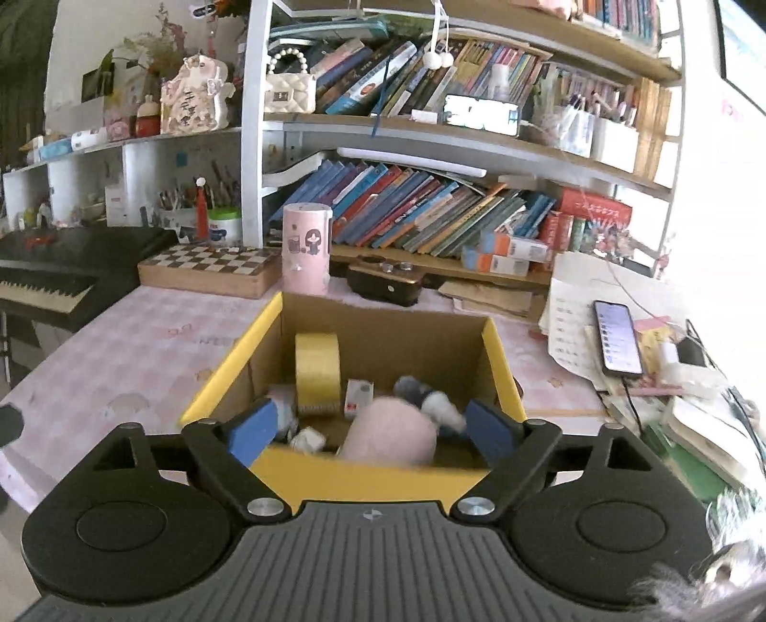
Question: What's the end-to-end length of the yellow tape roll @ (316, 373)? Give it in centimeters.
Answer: Around 8.3 cm

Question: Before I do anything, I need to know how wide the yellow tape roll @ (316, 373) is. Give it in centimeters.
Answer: Around 4.4 cm

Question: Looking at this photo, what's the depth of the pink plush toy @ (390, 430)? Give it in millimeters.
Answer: Around 287 mm

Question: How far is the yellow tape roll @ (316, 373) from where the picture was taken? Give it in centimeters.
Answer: Around 33.8 cm

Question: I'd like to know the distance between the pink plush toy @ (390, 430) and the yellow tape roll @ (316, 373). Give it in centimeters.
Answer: Around 9.4 cm

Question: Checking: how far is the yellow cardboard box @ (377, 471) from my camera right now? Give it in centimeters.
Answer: Around 19.7 cm

